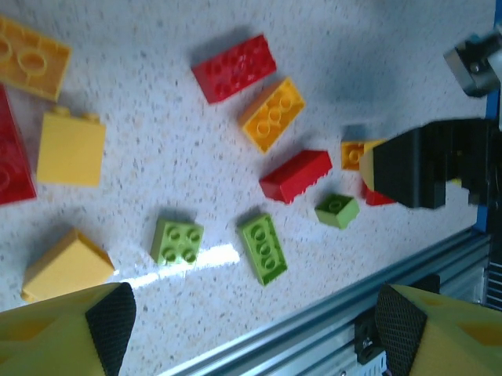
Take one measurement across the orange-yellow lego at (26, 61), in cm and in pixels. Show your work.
Physical span ≈ 3.2 cm
Opposite edges: (17, 87), (38, 32)
Apparent span = √((38 - 17)² + (87 - 32)²) = 59 px
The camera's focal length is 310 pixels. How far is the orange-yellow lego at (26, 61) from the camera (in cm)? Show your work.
Depth = focal length · physical span / apparent span = 310 · 3.2 / 59 = 16.8 cm
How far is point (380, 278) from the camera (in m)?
0.418
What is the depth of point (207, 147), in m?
0.252
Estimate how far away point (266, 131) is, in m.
0.257
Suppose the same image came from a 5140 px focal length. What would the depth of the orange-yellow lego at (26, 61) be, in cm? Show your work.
Depth = focal length · physical span / apparent span = 5140 · 3.2 / 59 = 278.8 cm
